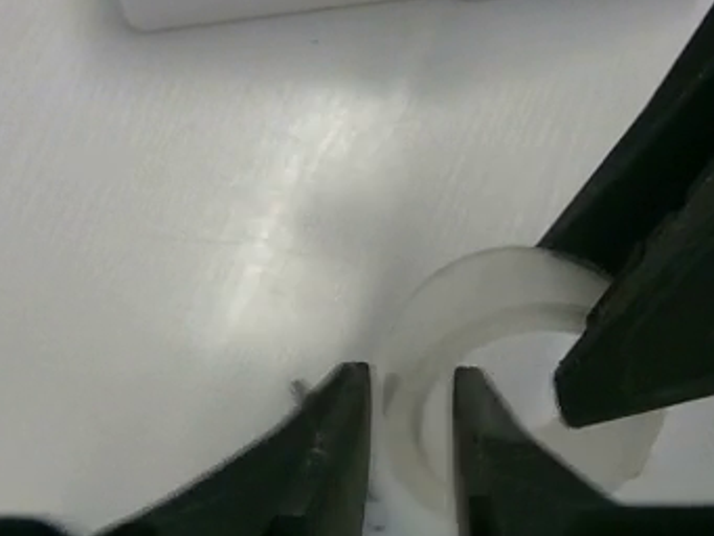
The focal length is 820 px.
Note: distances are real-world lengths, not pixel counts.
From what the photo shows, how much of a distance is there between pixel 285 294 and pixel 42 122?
4.76 inches

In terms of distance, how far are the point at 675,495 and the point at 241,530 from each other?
1.137 feet

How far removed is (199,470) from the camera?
13.44 inches

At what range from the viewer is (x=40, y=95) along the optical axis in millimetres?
351

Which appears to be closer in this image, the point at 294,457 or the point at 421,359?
the point at 294,457

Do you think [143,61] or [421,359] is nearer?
[421,359]

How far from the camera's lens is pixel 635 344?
0.122 meters

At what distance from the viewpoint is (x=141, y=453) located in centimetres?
33.9

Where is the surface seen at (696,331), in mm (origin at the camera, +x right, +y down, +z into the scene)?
(52, 10, 121)

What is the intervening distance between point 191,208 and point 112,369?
7.4cm

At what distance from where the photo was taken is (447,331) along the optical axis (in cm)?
12.9

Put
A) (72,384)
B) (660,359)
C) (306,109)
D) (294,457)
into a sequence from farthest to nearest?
(306,109), (72,384), (660,359), (294,457)

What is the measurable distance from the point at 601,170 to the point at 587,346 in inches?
1.24

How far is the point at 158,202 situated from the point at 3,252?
0.063 meters

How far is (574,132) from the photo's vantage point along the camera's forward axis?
386 mm

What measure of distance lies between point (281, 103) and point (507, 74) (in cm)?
10.7

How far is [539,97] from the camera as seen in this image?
1.265ft

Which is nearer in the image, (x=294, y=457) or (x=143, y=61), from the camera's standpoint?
(x=294, y=457)

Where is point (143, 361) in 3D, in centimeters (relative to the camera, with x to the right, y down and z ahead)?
(-8.6, 3.8, 34.4)

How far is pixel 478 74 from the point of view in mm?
382

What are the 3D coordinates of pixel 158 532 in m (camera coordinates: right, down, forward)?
(-0.018, 0.024, 0.075)

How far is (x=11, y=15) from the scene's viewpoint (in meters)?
0.354

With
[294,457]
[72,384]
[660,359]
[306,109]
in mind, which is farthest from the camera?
[306,109]
